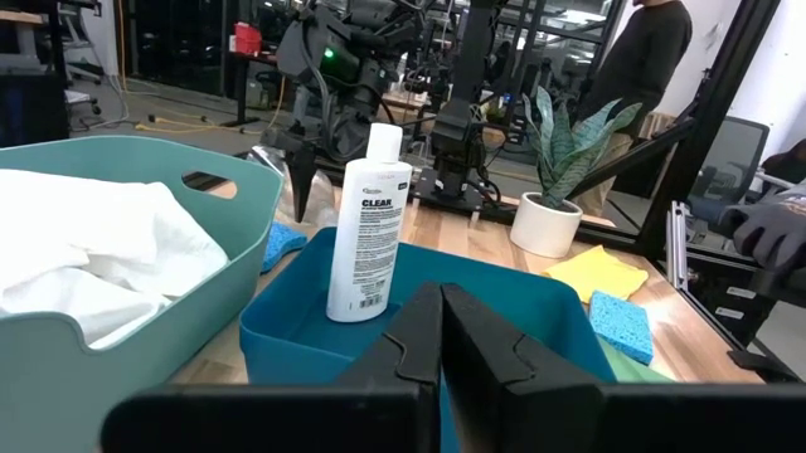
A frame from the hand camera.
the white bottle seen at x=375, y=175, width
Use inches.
The white bottle seen at x=375, y=175: about 2.2 in.
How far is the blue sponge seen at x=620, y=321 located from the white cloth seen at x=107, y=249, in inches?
Around 19.1 in, point to point.
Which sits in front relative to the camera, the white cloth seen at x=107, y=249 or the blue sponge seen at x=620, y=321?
The white cloth sits closer.
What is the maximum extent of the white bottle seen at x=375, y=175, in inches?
It measures roughly 7.1 in.
